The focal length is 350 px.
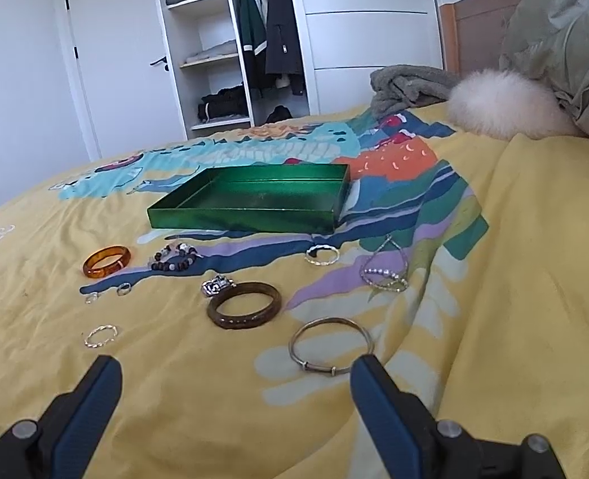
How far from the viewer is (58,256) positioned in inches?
19.29

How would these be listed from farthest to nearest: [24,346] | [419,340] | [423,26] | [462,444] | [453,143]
[423,26]
[453,143]
[24,346]
[419,340]
[462,444]

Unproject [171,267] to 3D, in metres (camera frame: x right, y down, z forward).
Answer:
(-0.151, 0.034, 0.408)

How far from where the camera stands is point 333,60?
1588mm

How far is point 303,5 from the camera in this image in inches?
57.43

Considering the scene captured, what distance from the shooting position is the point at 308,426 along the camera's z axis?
0.698 ft

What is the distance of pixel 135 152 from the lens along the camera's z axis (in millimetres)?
1310

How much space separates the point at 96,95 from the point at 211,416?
2847mm

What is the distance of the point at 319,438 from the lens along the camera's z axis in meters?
0.204

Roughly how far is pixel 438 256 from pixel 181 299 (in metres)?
0.280

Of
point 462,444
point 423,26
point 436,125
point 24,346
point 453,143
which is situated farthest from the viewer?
point 423,26

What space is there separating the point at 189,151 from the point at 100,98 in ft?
6.270

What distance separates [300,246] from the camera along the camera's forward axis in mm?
442

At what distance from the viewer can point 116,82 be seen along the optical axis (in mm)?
2221

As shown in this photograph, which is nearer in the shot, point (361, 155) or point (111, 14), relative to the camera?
point (361, 155)

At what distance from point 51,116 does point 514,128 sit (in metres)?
2.805

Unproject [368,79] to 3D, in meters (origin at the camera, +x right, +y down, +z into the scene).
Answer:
(0.402, -0.815, 1.617)

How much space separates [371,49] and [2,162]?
7.567ft

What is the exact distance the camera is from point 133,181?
0.823 m

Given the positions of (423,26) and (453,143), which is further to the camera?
(423,26)

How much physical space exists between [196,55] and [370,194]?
1.831 metres

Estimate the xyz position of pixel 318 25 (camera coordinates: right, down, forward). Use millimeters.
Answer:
(161, -1075, 1504)
